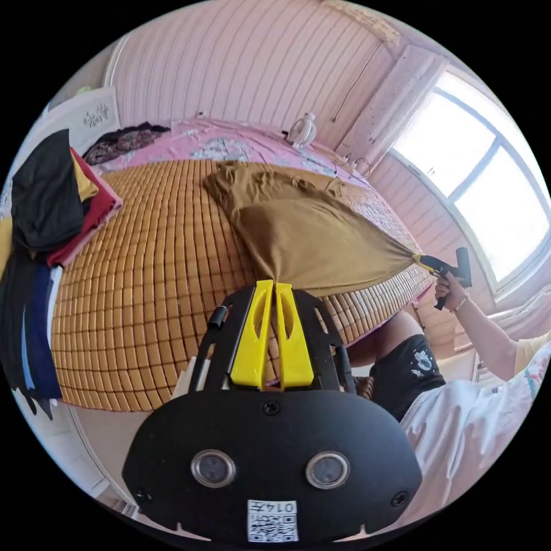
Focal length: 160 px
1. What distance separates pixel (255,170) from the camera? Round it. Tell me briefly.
64 centimeters.
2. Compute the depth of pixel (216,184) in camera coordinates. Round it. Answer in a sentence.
It's 50 centimeters away.
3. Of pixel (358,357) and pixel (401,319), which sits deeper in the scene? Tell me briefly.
Looks like pixel (358,357).
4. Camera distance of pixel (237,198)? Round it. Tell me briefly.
Depth: 47 centimeters.
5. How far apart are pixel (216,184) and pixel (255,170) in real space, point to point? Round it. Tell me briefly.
24 centimeters or so.
